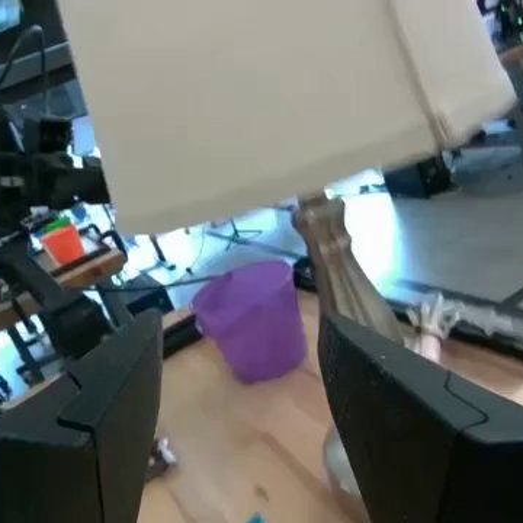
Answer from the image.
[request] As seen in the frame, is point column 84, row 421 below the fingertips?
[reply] Yes.
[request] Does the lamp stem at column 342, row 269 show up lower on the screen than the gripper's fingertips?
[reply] No.
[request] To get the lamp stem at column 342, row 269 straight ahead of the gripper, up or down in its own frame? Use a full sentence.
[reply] For pointing at the lamp stem at column 342, row 269, the required vertical shift in the gripper frame is down.
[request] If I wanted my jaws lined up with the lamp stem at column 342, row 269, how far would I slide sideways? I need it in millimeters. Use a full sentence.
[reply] The left-right offset of the lamp stem at column 342, row 269 with respect to the end effector is 82 millimeters to the right.
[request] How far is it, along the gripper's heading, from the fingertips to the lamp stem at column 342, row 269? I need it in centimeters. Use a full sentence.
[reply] The remaining forward travel before the fingers are even with the lamp stem at column 342, row 269 is 21.4 centimeters.
